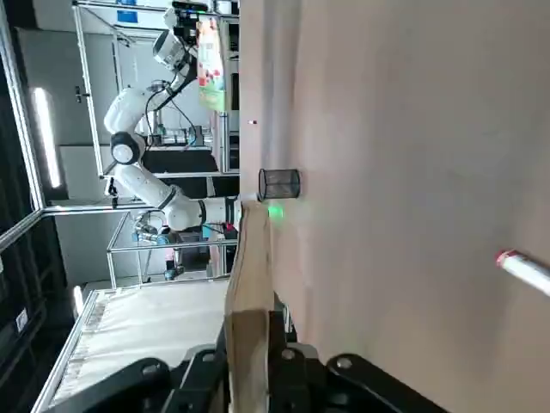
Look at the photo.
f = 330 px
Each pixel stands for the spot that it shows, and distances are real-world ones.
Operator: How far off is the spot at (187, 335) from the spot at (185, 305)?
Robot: 301 mm
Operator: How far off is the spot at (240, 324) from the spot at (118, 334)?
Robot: 2051 mm
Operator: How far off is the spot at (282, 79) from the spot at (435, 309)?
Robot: 841 mm
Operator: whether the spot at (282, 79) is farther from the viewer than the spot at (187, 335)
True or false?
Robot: False
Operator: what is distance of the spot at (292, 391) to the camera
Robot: 86 mm
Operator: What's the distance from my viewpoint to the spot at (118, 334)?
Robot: 1854 mm
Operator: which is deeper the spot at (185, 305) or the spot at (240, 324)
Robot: The spot at (185, 305)
